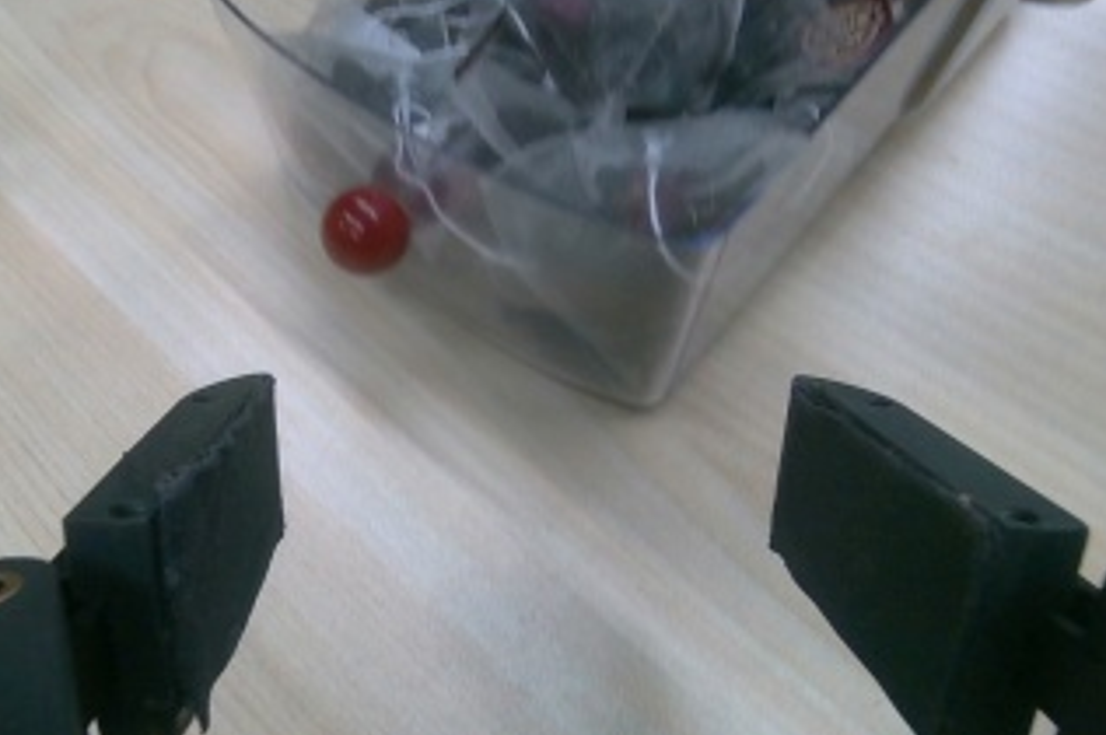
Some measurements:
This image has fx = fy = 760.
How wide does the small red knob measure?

1.7 centimetres

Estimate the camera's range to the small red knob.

14.3 centimetres

